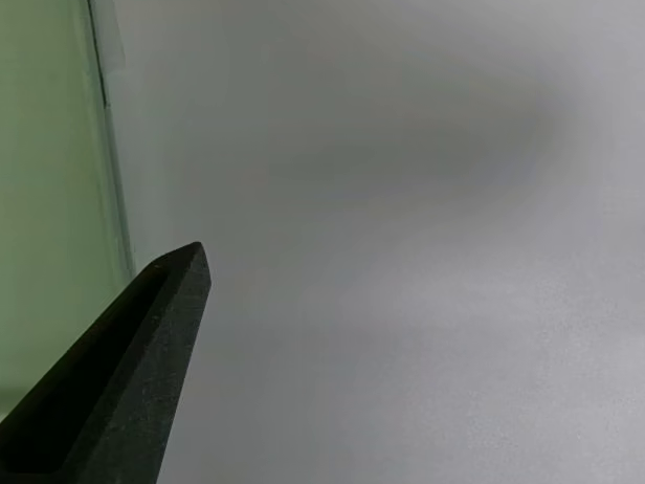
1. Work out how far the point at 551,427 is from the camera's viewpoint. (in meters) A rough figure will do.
It's 0.22 m away.
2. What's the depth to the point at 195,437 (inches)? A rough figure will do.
About 10 in from the camera.
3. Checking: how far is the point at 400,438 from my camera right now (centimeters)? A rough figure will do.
The camera is 23 cm from the point at 400,438.
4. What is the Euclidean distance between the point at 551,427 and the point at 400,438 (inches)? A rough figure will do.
Close to 2 in.
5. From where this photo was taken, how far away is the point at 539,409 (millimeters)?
It's roughly 217 mm from the lens.
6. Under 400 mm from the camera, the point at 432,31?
Yes
